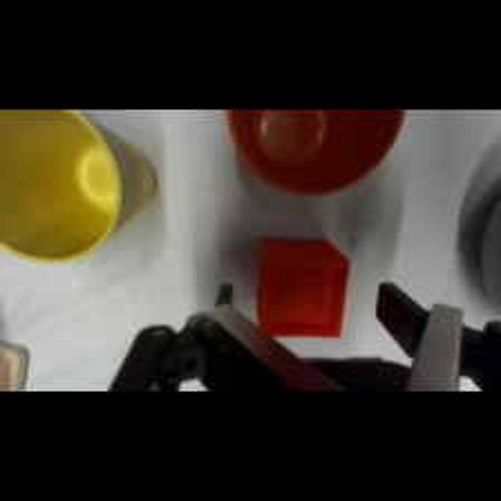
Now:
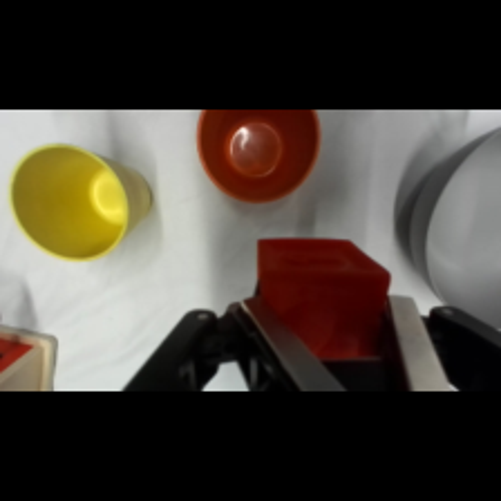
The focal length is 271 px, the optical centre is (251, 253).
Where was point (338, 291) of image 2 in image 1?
moved
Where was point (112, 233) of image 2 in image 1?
[101, 225]
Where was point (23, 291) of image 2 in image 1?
out of view
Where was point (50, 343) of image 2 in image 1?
[19, 356]
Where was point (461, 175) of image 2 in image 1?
out of view
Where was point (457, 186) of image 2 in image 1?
out of view
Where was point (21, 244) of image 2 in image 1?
out of view
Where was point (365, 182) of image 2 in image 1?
[428, 180]
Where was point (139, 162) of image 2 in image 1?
[142, 136]
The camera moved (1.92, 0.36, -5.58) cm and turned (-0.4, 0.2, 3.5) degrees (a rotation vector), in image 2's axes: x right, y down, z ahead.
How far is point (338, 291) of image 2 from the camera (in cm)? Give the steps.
In image 1: it moved, so can't triangulate
Estimated depth ≈ 11.0 cm
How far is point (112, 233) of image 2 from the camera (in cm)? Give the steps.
In image 1: (101, 225)
Lens distortion: small
With the camera's turn undone = (101, 225) rotated by (0.4, -0.2, -3.5) degrees = (98, 232)
Shift in x = 98 - 112 = -14 px
Pixels from centre = 98 - 251 = -153 px
Depth = (focal length · move right - pixels from centre · move ahead) / shift = (271 · 1.92 - (-153) · (-5.58)) / (-14) = (520.32 - 853.74) / (-14) = -333.42 / (-14) = 23.8 cm
